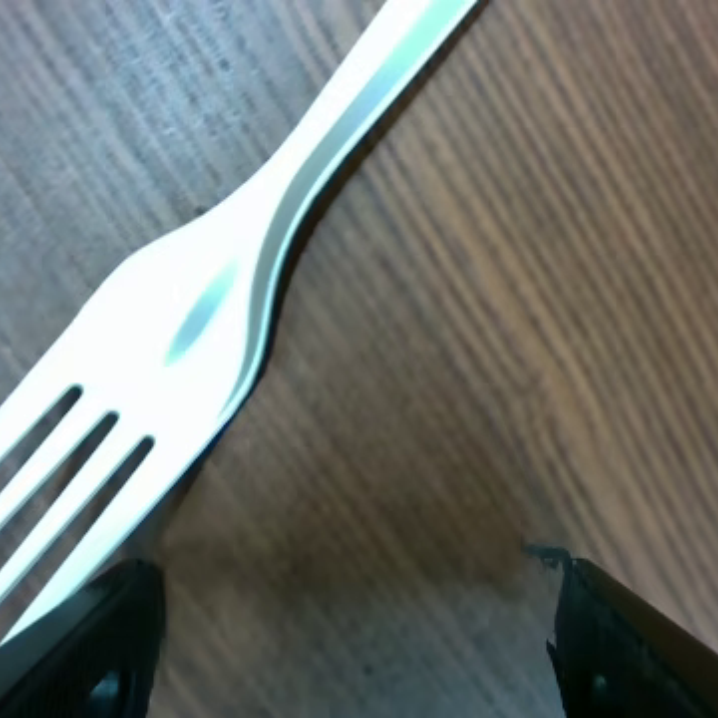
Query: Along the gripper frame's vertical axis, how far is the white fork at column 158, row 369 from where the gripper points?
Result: 2.8 cm up
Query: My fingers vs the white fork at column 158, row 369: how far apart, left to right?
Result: 3.0 cm to the left
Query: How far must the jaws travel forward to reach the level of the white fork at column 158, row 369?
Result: 1.6 cm
